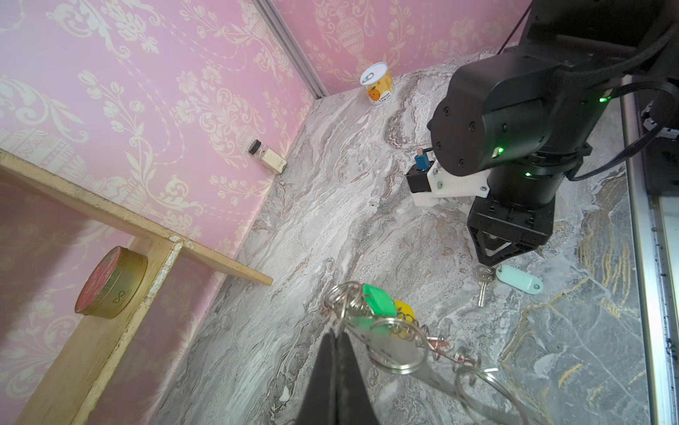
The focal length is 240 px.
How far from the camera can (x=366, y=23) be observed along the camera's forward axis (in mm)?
642

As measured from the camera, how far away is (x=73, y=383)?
0.328m

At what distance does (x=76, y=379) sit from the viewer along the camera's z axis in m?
0.330

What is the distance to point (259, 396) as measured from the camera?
414 millimetres

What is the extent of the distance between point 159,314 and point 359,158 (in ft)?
1.885

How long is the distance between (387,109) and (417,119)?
0.100m

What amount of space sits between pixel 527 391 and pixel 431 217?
23.0 centimetres

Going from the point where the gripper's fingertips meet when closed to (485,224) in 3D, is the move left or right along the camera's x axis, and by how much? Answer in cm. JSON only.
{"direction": "right", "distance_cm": 14.6}

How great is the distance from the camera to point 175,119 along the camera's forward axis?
54.6 centimetres

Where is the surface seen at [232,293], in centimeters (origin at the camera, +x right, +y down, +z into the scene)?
(-25.4, 19.2, 58.1)

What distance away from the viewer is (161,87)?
1.709 feet

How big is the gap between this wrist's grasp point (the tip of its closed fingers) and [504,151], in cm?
15.3

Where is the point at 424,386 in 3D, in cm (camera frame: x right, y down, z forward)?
(11.2, 21.0, 30.1)

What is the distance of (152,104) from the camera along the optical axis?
1.676 ft

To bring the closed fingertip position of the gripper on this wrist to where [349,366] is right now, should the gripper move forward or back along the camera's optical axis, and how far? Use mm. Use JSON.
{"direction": "back", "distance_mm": 20}

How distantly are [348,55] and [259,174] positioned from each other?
1.434 ft

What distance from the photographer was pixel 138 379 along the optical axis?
1.713ft

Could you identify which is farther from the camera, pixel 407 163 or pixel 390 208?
pixel 407 163

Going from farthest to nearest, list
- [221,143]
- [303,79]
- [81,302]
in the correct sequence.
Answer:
[303,79] > [221,143] > [81,302]

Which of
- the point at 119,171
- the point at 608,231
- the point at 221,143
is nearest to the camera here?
the point at 608,231

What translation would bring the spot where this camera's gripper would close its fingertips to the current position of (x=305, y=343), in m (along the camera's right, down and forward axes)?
(-0.054, 0.169, 0.321)

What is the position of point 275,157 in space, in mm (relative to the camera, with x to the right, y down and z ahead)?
(-180, -139, 703)

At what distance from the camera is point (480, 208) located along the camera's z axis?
9.27 inches

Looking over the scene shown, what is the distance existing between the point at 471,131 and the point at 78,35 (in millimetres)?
651

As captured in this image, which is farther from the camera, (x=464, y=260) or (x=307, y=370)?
(x=307, y=370)

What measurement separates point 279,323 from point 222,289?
0.232 m

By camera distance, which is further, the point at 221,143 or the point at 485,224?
the point at 221,143
